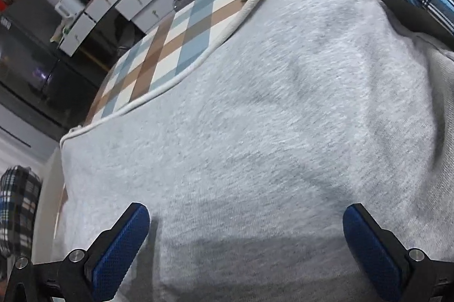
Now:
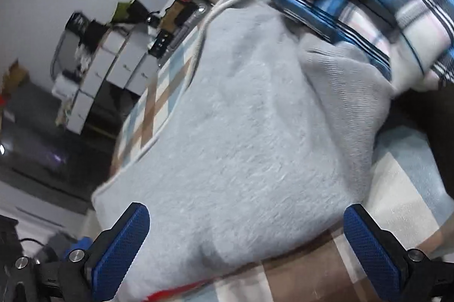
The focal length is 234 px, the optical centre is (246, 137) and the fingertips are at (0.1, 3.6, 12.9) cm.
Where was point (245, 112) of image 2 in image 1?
[318, 117]
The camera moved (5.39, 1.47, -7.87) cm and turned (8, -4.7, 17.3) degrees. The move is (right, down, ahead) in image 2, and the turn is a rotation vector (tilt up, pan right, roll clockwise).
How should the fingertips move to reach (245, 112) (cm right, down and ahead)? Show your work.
Same point in image 1: (318, 117)
Lens distortion: small
Without the rotation = (318, 117) rotated by (-8, 4.7, -17.3) degrees = (334, 125)
Disparity in x = 334 - 245 = 89 px
Pixels from centre = 334 - 246 = 88 px
Depth = (focal length · move right - pixels from centre · move ahead) / disparity = (234 · 5.39 - 88 · (-7.87)) / 89 = (1261.26 - (-692.56)) / 89 = 1953.82 / 89 = 22.0 cm
Right of the camera = (x - centre x) · depth / focal length = (245 - 246) · 22.0 / 234 = -0.1 cm
Down from the camera = (y - centre y) · depth / focal length = (112 - 137) · 22.0 / 234 = -2.4 cm
From the fingertips = (right, down, depth) - fingertips = (-0.1, -2.4, 22.0) - (0.1, 3.6, 12.9) = (-0.2, -6.0, 9.1) cm
Would the fingertips close on that exact spot? no
